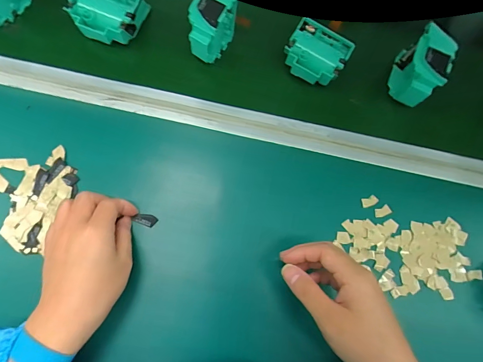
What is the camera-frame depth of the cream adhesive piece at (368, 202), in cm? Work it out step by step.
Opposite edges: (361, 205), (378, 199)
Actual size across the line of sight ≈ 2.2 cm
Size in the image = sqrt((378 - 361)^2 + (205 - 199)^2) = 18 px
Focal length ≈ 330 px
Depth = focal length * actual size / size in the image = 330 * 2.2 / 18 = 40.3 cm
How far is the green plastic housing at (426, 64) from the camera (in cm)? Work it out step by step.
Opposite edges: (452, 37), (393, 98)
Actual size across the line of sight ≈ 10.5 cm
Size in the image = sqrt((452 - 393)^2 + (98 - 37)^2) = 85 px
Depth = focal length * actual size / size in the image = 330 * 10.5 / 85 = 40.8 cm
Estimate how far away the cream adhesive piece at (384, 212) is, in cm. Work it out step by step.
Opposite edges: (374, 215), (390, 208)
Actual size across the line of sight ≈ 2.1 cm
Size in the image = sqrt((390 - 374)^2 + (215 - 208)^2) = 17 px
Depth = focal length * actual size / size in the image = 330 * 2.1 / 17 = 40.8 cm
